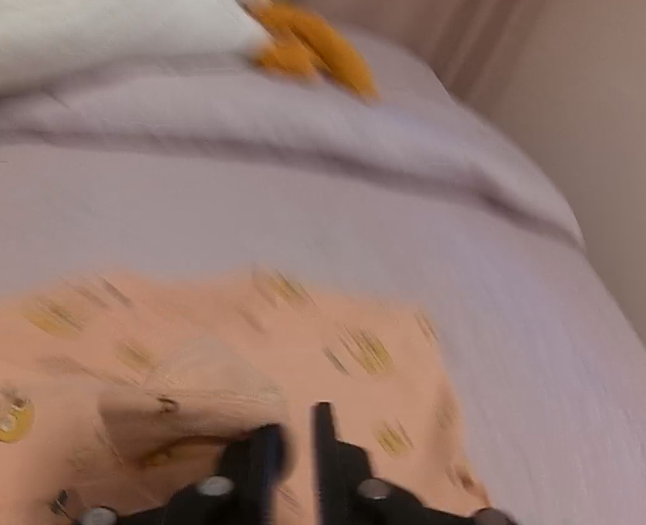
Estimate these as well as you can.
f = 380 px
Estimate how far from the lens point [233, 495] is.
About 6.8 cm.
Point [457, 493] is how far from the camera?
About 23.1 cm from the camera.
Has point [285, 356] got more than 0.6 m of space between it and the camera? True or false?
False
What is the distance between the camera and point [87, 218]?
Around 30.7 cm.
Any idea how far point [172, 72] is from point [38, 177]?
roughly 20.6 cm
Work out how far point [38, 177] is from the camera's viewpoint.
I'd say 32.3 cm.
